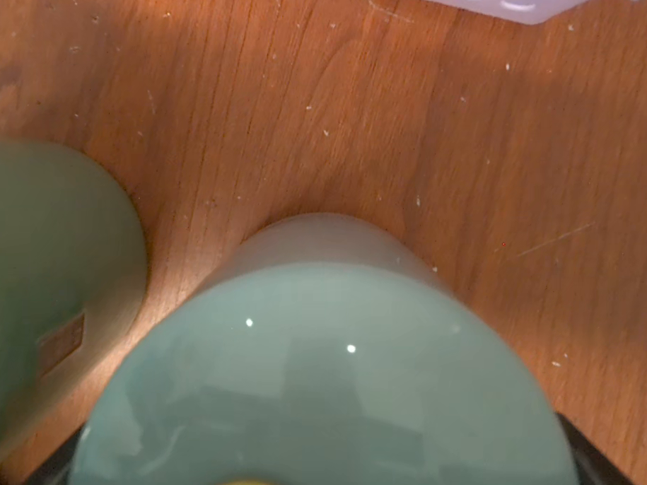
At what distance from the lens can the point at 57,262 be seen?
11.4cm

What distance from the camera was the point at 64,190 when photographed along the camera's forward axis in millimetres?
129

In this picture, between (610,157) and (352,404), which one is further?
(610,157)

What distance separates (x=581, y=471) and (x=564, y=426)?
0.011 metres

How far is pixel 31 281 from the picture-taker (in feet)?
0.338

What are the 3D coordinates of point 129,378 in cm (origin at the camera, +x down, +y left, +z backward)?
(1.8, 2.8, -7.2)

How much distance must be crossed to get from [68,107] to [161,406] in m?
0.123

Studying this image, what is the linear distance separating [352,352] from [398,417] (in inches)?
0.41

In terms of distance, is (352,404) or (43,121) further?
(43,121)

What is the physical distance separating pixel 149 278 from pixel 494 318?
11.8 cm

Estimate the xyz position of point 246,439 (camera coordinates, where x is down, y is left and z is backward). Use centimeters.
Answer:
(2.5, 1.1, -6.9)

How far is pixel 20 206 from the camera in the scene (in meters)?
0.109

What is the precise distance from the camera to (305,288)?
7.1cm

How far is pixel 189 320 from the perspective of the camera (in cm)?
7.2

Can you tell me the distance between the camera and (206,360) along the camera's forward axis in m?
0.071

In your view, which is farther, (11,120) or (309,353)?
(11,120)

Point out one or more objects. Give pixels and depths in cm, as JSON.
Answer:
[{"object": "pale teal canister", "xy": [323, 382], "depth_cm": 7.0}]

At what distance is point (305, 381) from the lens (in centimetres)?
7.0
